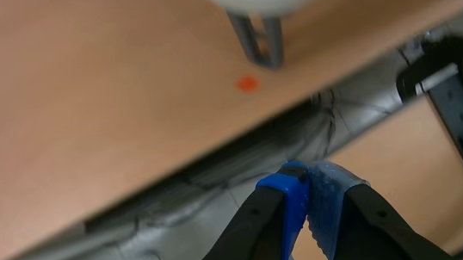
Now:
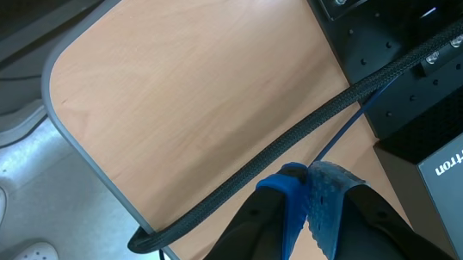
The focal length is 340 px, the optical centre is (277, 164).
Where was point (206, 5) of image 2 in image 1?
[388, 161]
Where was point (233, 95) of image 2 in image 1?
hidden
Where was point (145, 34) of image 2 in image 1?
hidden
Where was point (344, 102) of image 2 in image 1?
out of view
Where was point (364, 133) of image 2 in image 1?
out of view
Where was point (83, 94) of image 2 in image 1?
hidden
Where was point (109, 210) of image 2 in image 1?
out of view
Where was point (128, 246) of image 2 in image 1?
out of view
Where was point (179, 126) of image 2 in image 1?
hidden
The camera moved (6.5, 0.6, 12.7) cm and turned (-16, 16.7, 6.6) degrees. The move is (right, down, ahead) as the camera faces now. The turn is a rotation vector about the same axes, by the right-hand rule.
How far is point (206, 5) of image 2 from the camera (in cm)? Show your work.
Match in image 1: (388, 161)
Lens distortion: small
Corrected for the turn = (388, 161) rotated by (16, -16.7, -6.6) degrees = (281, 58)
Parallax in x = 281 − 206 = 75 px
Pixels from centre = 281 − 277 = 4 px
Depth = (focal length × move right − pixels from centre × move ahead) ÷ parallax = (340 × 6.5 − 4 × 12.7) ÷ 75 = (2210 − 50.8) ÷ 75 = 2159.2 ÷ 75 = 28.8 cm
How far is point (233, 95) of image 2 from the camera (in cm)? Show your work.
Match in image 1: hidden, so can't triangulate
Depth ≈ 31.0 cm
